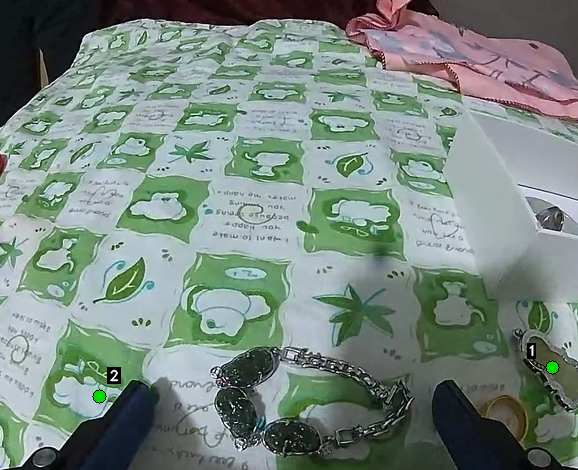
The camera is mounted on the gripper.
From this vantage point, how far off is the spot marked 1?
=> 107 mm.
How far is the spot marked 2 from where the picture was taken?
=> 102 mm.
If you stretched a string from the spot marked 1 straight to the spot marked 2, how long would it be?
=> 181 mm.
